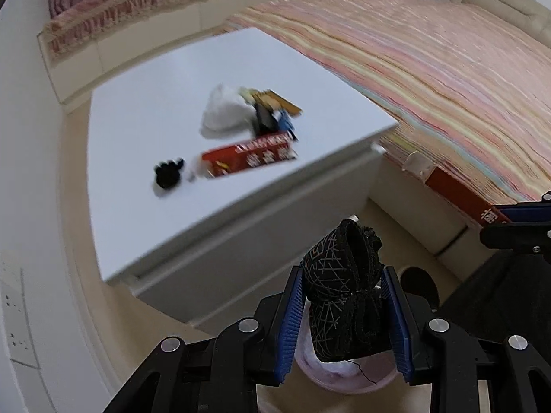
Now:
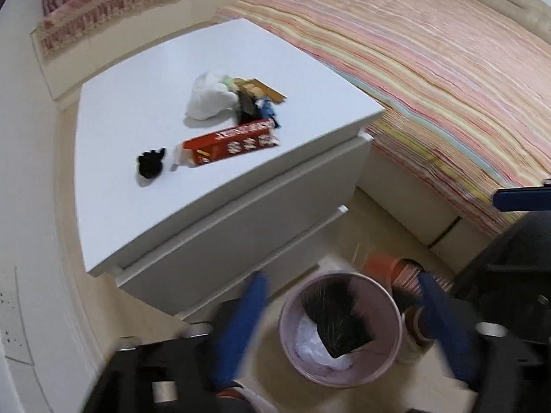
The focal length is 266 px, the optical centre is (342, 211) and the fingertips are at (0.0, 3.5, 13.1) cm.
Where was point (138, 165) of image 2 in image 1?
[155, 175]
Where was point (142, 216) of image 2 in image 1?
[160, 227]
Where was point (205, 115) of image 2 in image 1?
[222, 126]
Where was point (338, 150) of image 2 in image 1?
[353, 163]
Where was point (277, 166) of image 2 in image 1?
[295, 179]
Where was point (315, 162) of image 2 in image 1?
[331, 175]
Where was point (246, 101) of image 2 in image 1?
[263, 113]
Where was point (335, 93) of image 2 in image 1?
[350, 106]
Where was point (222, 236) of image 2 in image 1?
[237, 247]
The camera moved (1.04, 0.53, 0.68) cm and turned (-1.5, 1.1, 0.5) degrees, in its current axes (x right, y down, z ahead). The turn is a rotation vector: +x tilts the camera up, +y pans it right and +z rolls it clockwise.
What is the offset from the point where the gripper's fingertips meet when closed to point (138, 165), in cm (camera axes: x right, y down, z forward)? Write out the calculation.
Same point in image 1: (155, 175)
Lens distortion: too large to triangulate
Depth by eye ≈ 17.7 cm
Right of the camera ≈ -17.6 cm
Down from the camera ≈ -4.0 cm
Offset = (right, down, depth) - fingertips = (-17.6, -4.0, 17.7) - (0.0, 3.5, 13.1) = (-17.6, -7.5, 4.6) cm
Would the fingertips close on that exact spot? no
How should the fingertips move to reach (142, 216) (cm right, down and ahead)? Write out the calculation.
Same point in image 1: (160, 227)
Lens distortion: too large to triangulate
Depth by eye ≈ 17.1 cm
Right of the camera ≈ -16.2 cm
Down from the camera ≈ 0.4 cm
Offset = (right, down, depth) - fingertips = (-16.2, 0.4, 17.1) - (0.0, 3.5, 13.1) = (-16.2, -3.1, 4.0) cm
Would the fingertips close on that exact spot? no
